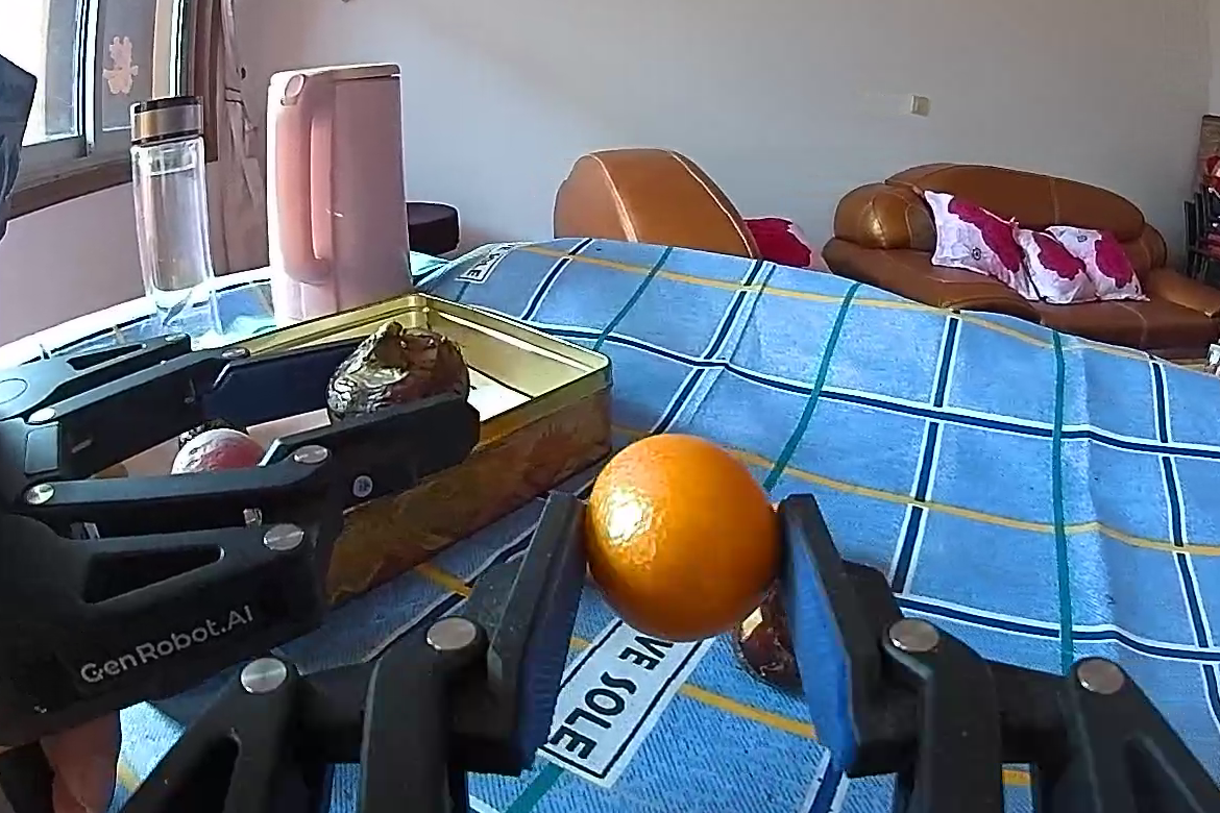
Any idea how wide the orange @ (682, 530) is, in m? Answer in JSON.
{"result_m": 0.034}

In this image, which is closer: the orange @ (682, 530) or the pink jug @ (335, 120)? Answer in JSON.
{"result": "orange"}

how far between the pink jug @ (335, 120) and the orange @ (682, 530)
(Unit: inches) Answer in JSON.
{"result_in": 18.4}

